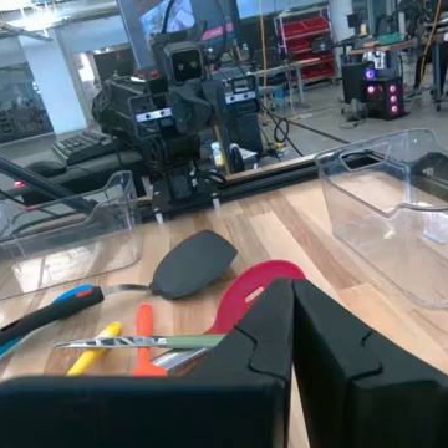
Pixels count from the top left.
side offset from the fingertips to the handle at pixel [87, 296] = 0.202 m to the left
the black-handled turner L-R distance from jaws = 0.081 m to the left
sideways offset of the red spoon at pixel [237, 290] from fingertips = 0.028 m to the left
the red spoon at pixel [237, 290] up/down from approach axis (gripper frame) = 0.147 m down
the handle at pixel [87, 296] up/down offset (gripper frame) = 0.185 m down
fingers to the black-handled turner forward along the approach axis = 0.366 m
